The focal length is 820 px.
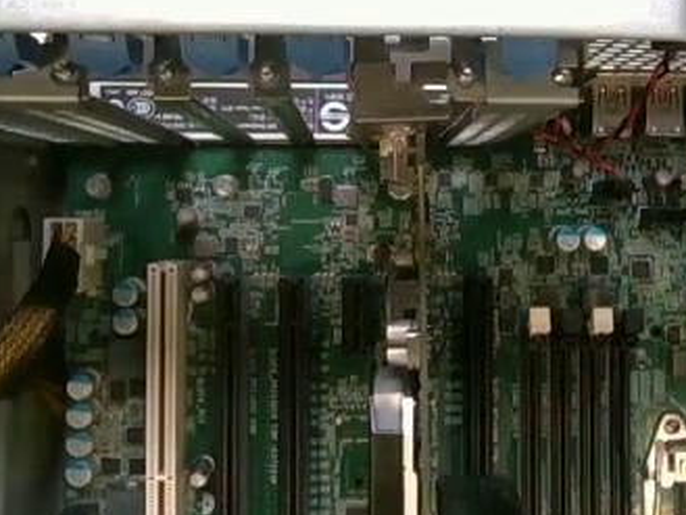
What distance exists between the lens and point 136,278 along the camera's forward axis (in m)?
0.281

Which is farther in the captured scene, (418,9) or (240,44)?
(240,44)

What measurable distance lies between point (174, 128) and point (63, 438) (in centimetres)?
12.0

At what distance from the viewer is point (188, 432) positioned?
0.282 m

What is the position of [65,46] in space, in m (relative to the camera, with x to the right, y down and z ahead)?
(-0.055, -0.042, 0.166)

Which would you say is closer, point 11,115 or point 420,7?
point 420,7

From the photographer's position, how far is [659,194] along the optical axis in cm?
27.6

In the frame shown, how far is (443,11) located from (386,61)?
4.3 centimetres

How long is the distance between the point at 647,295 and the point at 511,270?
4.8 cm

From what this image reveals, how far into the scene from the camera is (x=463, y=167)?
27.8 centimetres

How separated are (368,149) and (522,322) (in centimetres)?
7.9

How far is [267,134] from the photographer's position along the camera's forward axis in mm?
252

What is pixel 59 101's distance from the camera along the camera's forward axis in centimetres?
16.9

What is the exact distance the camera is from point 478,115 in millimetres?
182

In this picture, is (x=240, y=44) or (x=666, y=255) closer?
(x=240, y=44)

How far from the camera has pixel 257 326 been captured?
0.281 meters

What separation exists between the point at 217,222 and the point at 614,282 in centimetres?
13.7

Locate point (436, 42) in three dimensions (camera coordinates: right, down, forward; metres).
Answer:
(0.020, -0.045, 0.167)

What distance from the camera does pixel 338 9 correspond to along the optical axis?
0.125 metres

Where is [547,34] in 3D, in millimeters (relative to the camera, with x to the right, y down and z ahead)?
(33, -35, 126)

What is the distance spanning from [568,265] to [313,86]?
143 millimetres

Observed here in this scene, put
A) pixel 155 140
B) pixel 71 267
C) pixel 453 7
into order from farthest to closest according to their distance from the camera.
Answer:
1. pixel 155 140
2. pixel 71 267
3. pixel 453 7

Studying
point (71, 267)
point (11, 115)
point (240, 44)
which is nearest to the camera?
point (240, 44)
